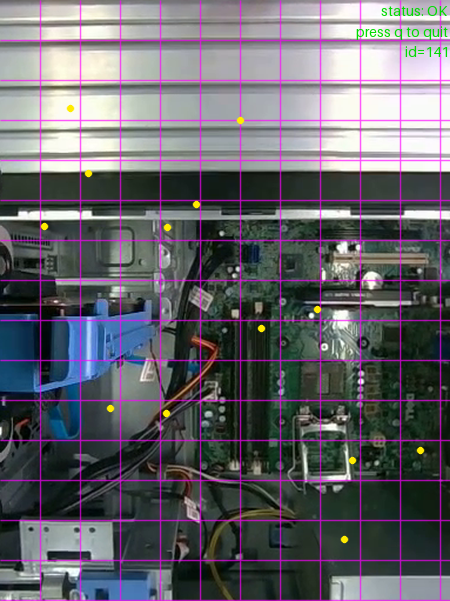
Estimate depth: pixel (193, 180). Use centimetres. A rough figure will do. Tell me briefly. Close to 27 cm.
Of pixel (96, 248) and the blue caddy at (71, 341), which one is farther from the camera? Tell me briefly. My answer is pixel (96, 248).
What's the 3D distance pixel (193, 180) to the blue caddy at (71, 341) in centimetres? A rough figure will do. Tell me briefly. About 17 cm apart.
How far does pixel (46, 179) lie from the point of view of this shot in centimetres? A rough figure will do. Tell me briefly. I'd say 27 cm.
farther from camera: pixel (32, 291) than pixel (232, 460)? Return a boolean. False
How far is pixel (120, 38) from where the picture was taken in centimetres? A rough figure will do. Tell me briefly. The depth is 43 cm.
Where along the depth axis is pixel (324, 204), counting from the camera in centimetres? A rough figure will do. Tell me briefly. 27 cm.
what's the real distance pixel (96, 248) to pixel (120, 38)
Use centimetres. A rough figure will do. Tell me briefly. I'd say 20 cm.
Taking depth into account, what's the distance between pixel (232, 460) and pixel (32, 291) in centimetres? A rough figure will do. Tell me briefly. That's roughly 35 cm.
